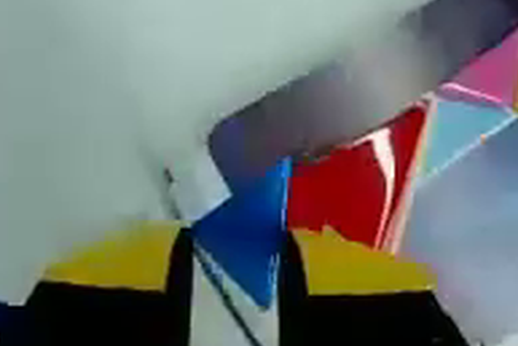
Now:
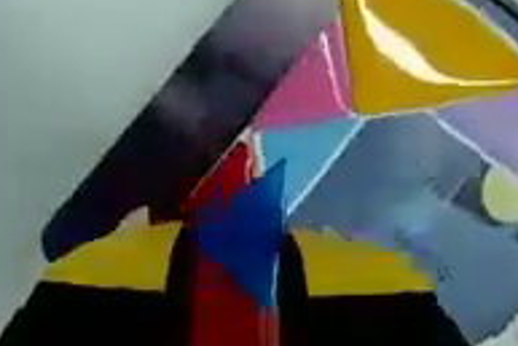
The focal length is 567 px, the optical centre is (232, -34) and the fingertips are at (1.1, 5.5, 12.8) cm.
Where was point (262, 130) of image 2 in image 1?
[442, 98]
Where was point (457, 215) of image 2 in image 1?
out of view
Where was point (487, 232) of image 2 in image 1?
out of view
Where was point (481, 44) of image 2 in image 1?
out of view
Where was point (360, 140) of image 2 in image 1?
[507, 132]
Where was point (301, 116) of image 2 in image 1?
[476, 96]
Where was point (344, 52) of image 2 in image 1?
out of view
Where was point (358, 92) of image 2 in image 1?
out of view
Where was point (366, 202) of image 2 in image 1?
[493, 183]
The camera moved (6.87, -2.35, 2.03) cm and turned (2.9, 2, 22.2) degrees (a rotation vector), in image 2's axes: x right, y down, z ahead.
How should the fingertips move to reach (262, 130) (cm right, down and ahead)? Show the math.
Match in image 1: (442, 98)
Lens distortion: too large to triangulate
Depth: about 15.8 cm
Right of the camera = (x - centre x) * depth / focal length = (262 - 232) * 15.8 / 567 = 0.8 cm
Down from the camera = (y - centre y) * depth / focal length = (130 - (-34)) * 15.8 / 567 = 4.6 cm
From the fingertips = (right, down, depth) - fingertips = (0.8, 4.6, 15.8) - (1.1, 5.5, 12.8) = (-0.3, -0.9, 3.0) cm
Between the fingers? no
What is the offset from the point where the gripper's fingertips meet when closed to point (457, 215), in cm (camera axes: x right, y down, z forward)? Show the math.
Match in image 1: out of view, so can't triangulate
Depth: about 14.7 cm
Right of the camera: about 6.7 cm
Down from the camera: about 7.4 cm
From the fingertips = (right, down, depth) - fingertips = (6.7, 7.4, 14.7) - (1.1, 5.5, 12.8) = (5.6, 1.9, 1.9) cm
Between the fingers? no
